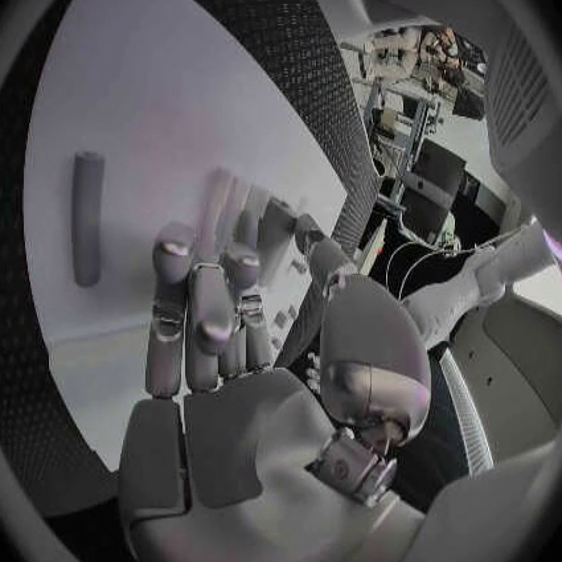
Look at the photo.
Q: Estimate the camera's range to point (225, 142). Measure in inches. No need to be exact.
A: ~4 inches
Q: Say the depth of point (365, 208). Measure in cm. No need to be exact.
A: ~53 centimeters
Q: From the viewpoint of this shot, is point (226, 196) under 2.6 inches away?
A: No
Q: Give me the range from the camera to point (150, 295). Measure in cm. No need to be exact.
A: ~11 centimeters
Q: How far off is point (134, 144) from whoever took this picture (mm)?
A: ~60 millimeters
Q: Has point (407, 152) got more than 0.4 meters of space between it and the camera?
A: Yes
